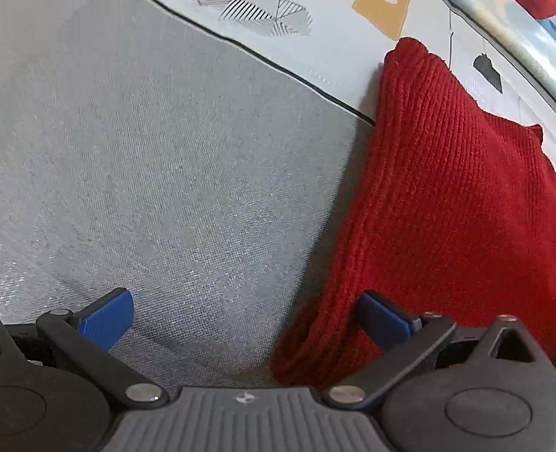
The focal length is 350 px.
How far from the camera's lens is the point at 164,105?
200 mm

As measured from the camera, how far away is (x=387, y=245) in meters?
0.190

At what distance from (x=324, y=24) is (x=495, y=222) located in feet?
0.705

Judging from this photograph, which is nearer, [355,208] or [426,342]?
[426,342]

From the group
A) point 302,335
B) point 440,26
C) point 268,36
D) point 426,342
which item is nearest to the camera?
point 426,342

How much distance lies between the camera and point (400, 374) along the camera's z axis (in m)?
0.071

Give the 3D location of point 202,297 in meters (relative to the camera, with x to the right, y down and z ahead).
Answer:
(-0.040, 0.038, 0.179)

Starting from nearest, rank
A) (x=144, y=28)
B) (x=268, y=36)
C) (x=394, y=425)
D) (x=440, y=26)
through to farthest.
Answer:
(x=394, y=425) < (x=144, y=28) < (x=268, y=36) < (x=440, y=26)

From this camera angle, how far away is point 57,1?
193 mm

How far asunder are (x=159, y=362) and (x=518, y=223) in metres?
0.266

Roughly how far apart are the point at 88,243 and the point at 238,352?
10.0 cm

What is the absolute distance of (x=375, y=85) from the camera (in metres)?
0.264

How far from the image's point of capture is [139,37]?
0.680ft

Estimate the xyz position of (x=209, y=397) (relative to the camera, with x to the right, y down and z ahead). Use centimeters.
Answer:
(-1.3, 3.4, 6.1)

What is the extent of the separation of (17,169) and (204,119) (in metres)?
0.122

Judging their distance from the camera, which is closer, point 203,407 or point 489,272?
point 203,407

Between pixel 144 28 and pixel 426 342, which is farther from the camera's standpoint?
pixel 144 28

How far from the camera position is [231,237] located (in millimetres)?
193

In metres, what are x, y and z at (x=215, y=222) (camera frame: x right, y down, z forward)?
(-0.035, -0.002, 0.192)

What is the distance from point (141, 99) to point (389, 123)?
0.163 meters

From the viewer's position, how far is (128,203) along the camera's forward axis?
0.178 meters

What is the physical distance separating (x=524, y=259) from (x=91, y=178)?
297 mm

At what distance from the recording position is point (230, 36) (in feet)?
0.760
